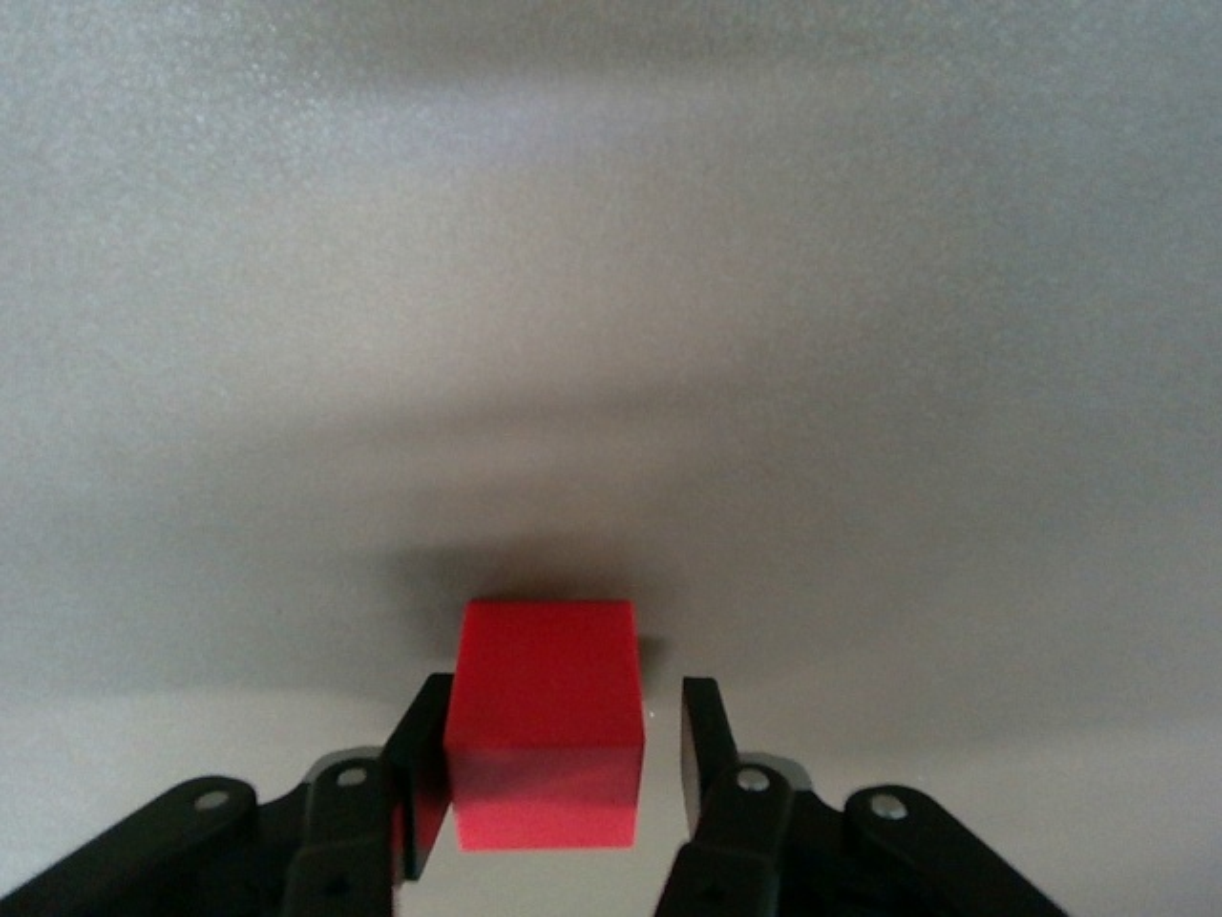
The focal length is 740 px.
What width must the gripper clear to close on the red cube?
(A) 5.5 cm (B) 3.4 cm (C) 2.1 cm (D) 8.8 cm
(B)
